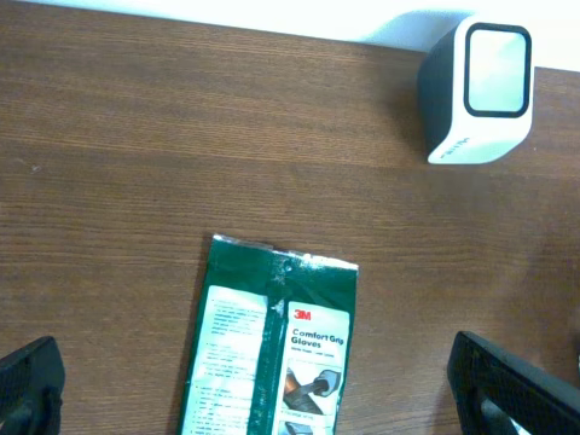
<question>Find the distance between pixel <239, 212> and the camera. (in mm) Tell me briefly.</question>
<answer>It's about 362 mm away.</answer>
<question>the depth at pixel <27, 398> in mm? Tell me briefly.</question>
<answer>Approximately 77 mm.</answer>
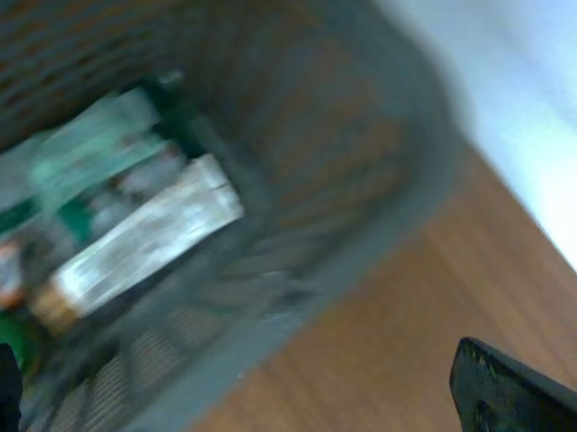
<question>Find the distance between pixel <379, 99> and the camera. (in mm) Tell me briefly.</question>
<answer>It's about 294 mm away.</answer>
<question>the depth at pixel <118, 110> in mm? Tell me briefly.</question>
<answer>Approximately 432 mm.</answer>
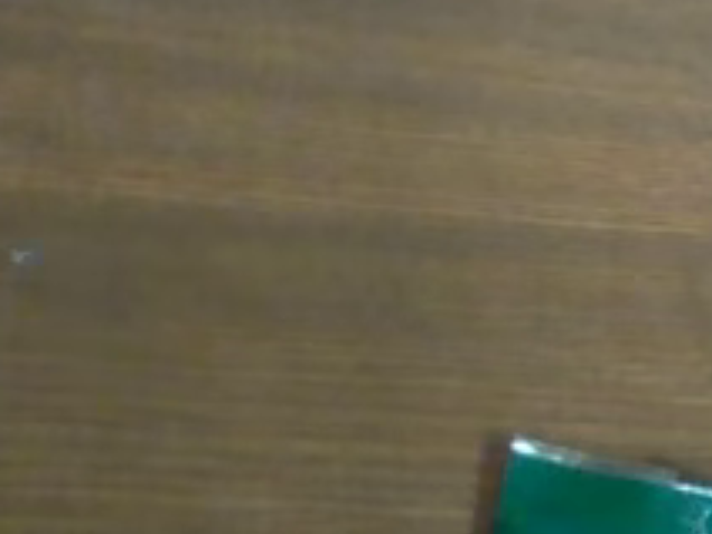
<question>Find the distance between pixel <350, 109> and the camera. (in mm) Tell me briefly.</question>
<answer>It's about 395 mm away.</answer>
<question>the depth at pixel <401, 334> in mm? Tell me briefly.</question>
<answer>Approximately 365 mm.</answer>
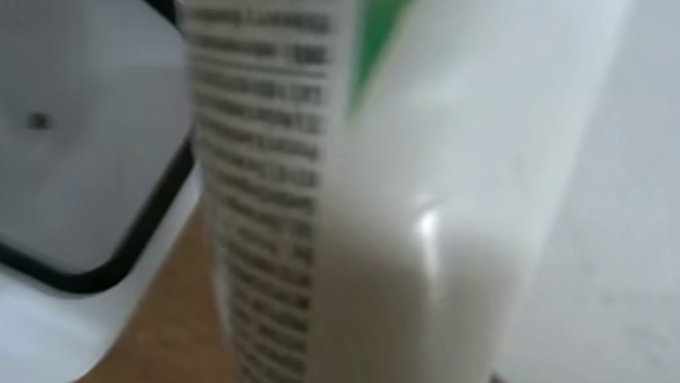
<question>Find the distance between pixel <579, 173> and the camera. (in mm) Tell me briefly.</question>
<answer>It's about 214 mm away.</answer>
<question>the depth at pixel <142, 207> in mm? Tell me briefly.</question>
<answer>Approximately 149 mm.</answer>
